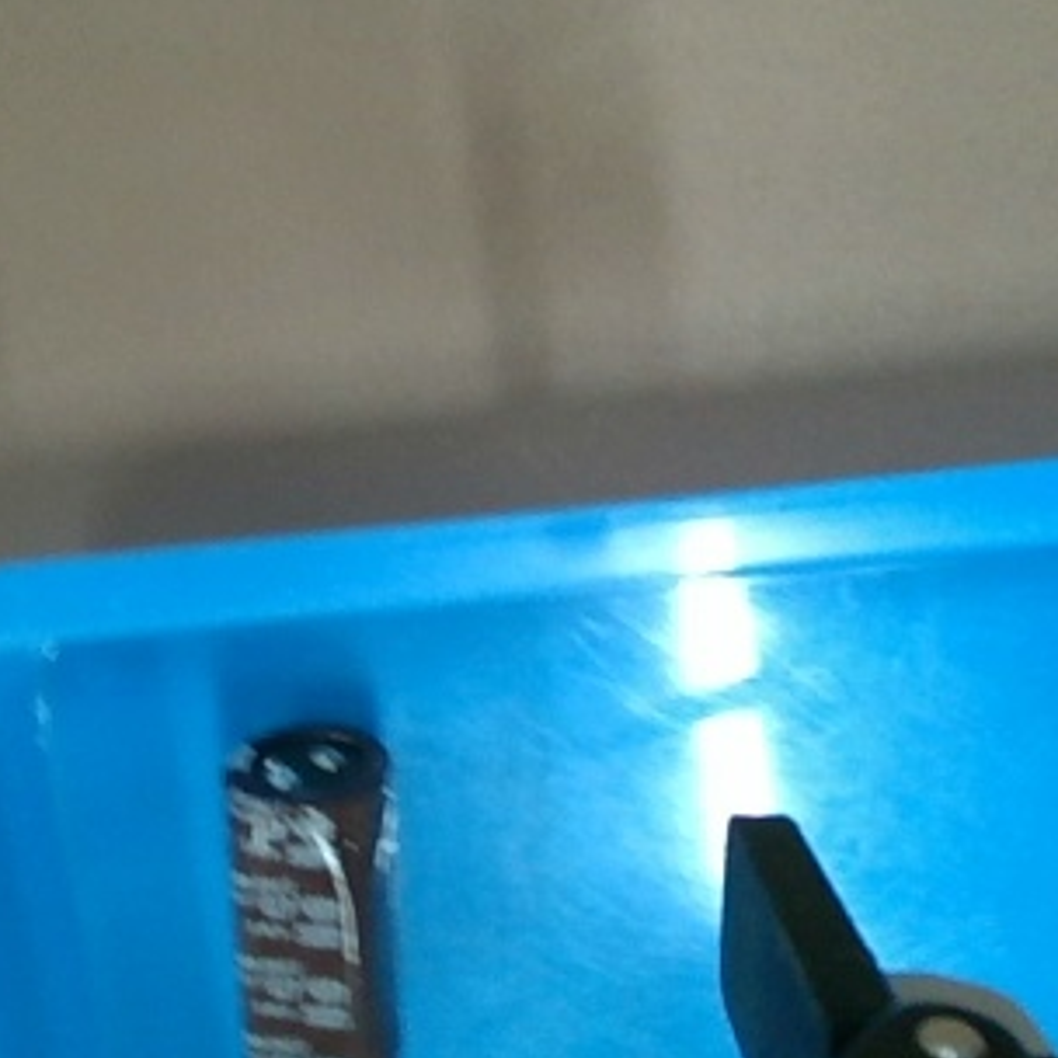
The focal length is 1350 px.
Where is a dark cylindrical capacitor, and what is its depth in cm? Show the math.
Pixel: (311, 798)
Opposite edges: (236, 918), (386, 915)
Size in the image = sqrt((386 - 236)**2 + (918 - 915)**2) = 150 px
True size ~ 2.6 cm
Distance from the camera = focal length * true size / size in the image = 1350 * 2.6 / 150 = 23.4 cm
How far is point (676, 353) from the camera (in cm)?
23.7
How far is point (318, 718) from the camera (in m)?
0.253
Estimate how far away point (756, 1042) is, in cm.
13.4
